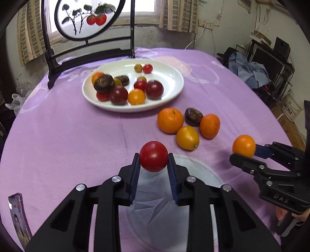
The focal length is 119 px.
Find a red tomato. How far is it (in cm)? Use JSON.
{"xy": [153, 156], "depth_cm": 10.7}
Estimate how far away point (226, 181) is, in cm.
15.6
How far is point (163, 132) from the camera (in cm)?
21.1
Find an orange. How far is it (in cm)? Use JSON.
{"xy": [243, 146], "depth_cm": 12.1}
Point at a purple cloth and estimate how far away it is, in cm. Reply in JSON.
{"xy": [68, 139], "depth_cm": 18.6}
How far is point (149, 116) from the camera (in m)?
0.233
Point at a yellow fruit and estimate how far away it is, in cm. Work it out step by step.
Location: (187, 137)
Edge pixels: (178, 145), (197, 131)
Size in the image = sqrt((197 - 178)^2 + (145 - 131)^2) = 24 px
Physical size: about 3.7 cm
Distance from the camera = focal length * physical size / size in the image = 119 * 3.7 / 24 = 18.3 cm
